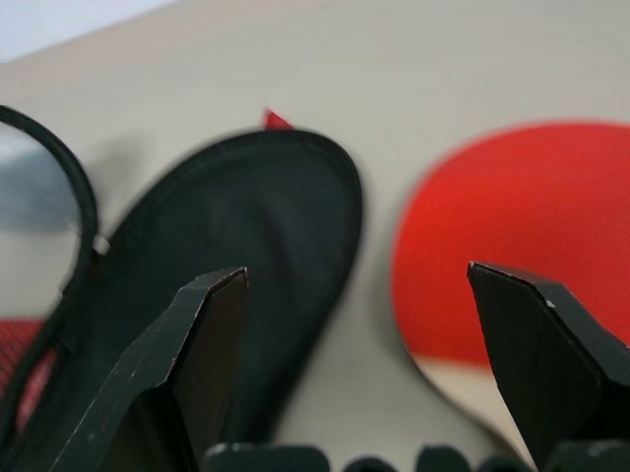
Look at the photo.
> Report the depth value at the case at (246, 246). I need it in inches. Number only.
8.7
> Between the case at (246, 246) and the spot at pixel (375, 439), what's the distance, in inches? Number only.
4.7
> Which is closer: the spot at pixel (61, 411), the spot at pixel (362, 352)?
spot at pixel (362, 352)
